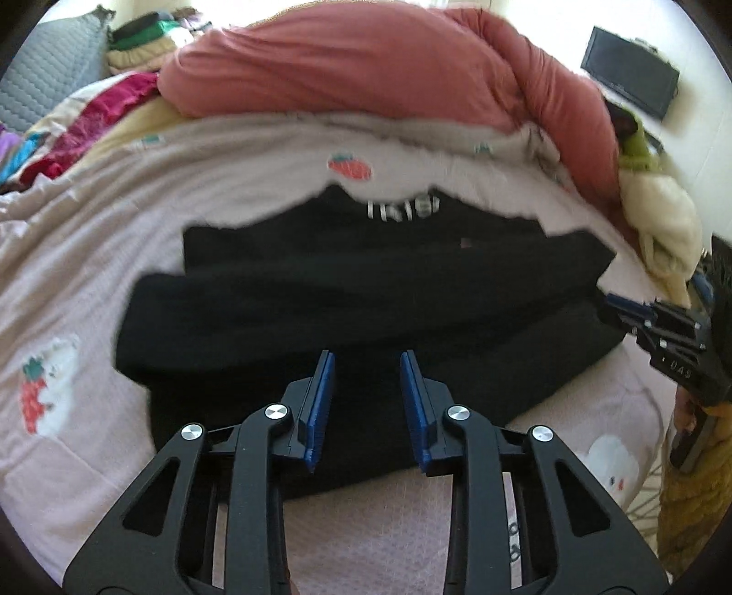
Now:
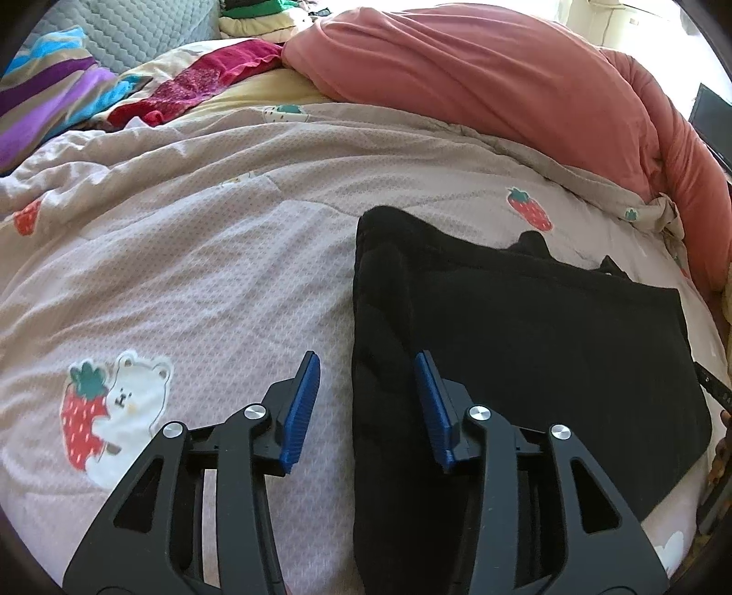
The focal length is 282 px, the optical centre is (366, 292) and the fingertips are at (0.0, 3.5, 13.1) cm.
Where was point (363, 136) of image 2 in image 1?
[197, 150]
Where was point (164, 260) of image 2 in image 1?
[70, 275]
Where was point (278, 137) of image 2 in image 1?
[137, 167]
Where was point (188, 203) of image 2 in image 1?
[80, 233]
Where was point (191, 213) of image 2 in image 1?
[83, 239]
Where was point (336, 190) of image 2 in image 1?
[177, 196]
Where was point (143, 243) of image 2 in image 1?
[56, 269]
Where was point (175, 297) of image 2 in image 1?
[78, 296]
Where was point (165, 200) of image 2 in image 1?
[66, 235]
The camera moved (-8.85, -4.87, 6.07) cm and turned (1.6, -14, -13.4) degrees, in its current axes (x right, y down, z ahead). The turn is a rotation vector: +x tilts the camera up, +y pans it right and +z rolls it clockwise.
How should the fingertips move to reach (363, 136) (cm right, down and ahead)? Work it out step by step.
In image 1: (197, 150)
Lens distortion: too large to triangulate
Depth ≈ 25.4 cm
Right of the camera ≈ -0.3 cm
Down from the camera ≈ -15.7 cm
Offset = (right, down, depth) - fingertips = (-0.3, -15.7, 25.4) - (0.0, 3.5, 13.1) = (-0.3, -19.2, 12.3) cm
Is that point where the fingertips would close? no
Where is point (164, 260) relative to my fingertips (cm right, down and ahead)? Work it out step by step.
In image 1: (70, 275)
Lens distortion: too large to triangulate
Depth ≈ 15.9 cm
Right of the camera ≈ -14.0 cm
Down from the camera ≈ -2.2 cm
Offset = (right, down, depth) - fingertips = (-14.0, -2.2, 15.9) - (0.0, 3.5, 13.1) = (-14.0, -5.7, 2.8) cm
Is that point where the fingertips would close? no
